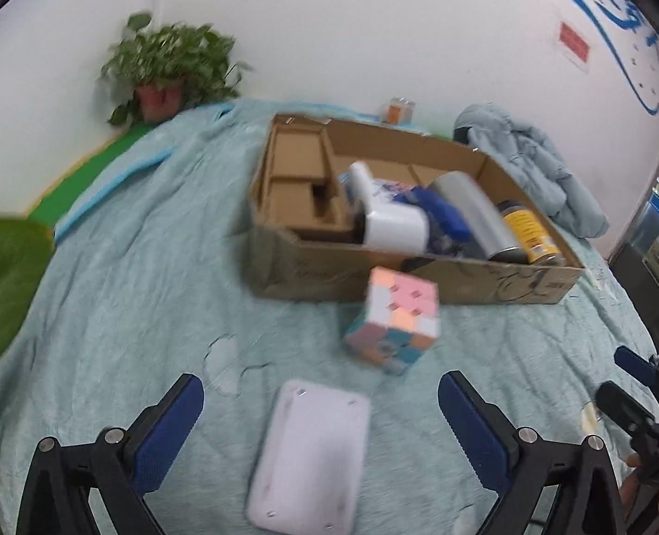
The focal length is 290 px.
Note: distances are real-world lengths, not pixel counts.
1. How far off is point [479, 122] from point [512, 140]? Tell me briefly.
~9.6 centimetres
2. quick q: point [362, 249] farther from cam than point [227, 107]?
no
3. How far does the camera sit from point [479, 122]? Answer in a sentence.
It's 58.1 centimetres away.
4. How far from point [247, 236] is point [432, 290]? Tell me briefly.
Close to 20.2 centimetres.
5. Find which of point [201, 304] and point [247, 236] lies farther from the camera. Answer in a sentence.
Point [247, 236], it's more distant.
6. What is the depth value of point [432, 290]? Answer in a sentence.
Point [432, 290] sits about 22.1 centimetres away.
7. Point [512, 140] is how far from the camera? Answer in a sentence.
I'd say 53.4 centimetres.
